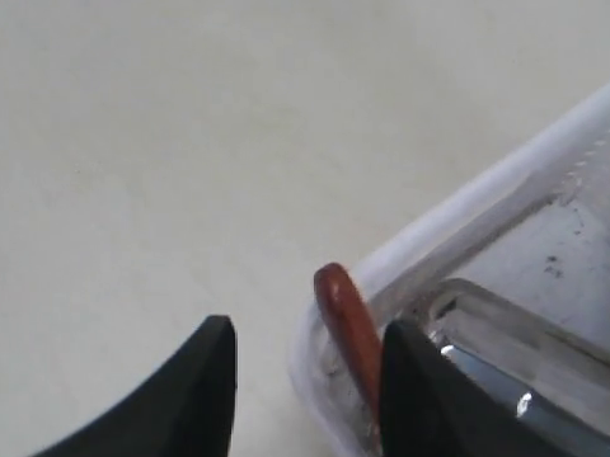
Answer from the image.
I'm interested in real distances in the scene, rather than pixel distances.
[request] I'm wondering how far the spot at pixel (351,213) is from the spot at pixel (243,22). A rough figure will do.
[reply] 108 mm
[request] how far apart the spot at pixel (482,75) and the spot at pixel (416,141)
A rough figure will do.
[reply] 45 mm
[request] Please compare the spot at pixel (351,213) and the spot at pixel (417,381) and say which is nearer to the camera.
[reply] The spot at pixel (417,381)
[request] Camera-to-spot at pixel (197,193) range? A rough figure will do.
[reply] 271 mm
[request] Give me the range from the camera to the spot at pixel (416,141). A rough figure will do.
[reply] 275 mm
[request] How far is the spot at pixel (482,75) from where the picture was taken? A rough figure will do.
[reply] 283 mm
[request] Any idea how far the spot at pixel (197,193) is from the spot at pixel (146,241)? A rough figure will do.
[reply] 30 mm
